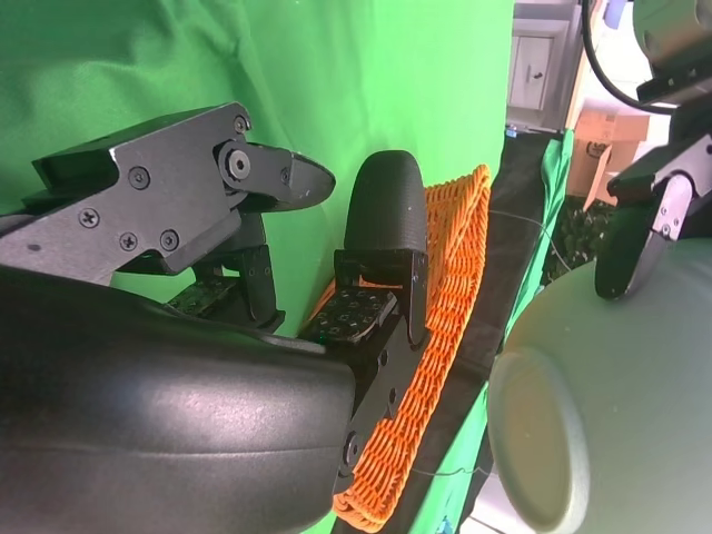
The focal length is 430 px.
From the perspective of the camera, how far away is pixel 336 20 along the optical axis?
27.0 centimetres

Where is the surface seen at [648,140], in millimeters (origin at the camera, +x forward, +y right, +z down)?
(2289, 1533, -670)

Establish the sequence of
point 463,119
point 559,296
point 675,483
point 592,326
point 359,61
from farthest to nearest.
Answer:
point 463,119 → point 359,61 → point 559,296 → point 592,326 → point 675,483

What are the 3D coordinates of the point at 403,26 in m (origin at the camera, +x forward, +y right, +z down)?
(0.351, 0.034, -0.196)

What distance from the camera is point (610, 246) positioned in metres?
0.199

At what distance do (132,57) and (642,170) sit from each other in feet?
0.723

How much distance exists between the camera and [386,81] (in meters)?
0.349

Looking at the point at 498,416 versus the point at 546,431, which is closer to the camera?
the point at 546,431

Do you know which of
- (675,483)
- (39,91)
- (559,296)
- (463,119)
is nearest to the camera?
(39,91)

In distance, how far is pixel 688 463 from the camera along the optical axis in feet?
0.514

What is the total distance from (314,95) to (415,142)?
188 mm

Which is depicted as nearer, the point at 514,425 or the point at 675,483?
the point at 675,483

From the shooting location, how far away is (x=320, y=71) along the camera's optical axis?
10.59 inches

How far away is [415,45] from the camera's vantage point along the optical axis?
1.253 ft

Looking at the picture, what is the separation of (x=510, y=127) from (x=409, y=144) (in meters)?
1.059

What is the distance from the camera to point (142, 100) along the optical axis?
0.168 metres

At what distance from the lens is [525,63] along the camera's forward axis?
2.016 m

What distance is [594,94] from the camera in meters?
2.261

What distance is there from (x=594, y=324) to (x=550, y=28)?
2115 millimetres

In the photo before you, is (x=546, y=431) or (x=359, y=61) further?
(x=359, y=61)

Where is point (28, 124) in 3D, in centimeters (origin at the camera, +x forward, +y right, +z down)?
(13.5, -10.5, -4.5)

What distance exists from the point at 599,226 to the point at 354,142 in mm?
4574

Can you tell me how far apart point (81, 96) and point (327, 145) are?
16.7 centimetres
